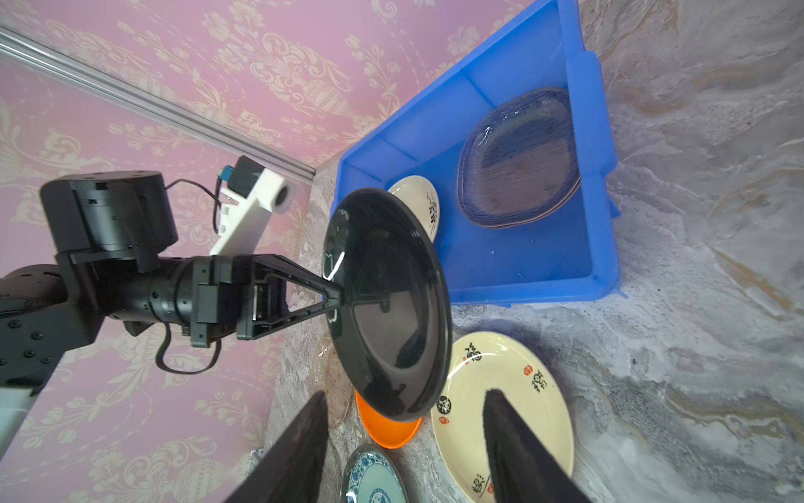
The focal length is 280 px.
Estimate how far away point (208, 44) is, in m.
0.490
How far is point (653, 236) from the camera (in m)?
0.231
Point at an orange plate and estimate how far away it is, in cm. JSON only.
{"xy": [392, 434], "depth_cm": 37.6}
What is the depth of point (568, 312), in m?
0.265
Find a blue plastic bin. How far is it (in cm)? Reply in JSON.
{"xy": [551, 259], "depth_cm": 28.1}
